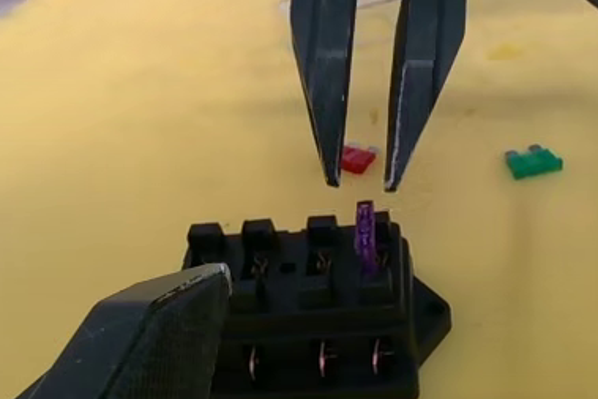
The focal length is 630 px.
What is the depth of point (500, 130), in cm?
25.0
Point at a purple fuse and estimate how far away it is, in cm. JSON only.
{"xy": [365, 238], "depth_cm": 15.8}
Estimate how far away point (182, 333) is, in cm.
8.1
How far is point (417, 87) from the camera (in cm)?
16.0
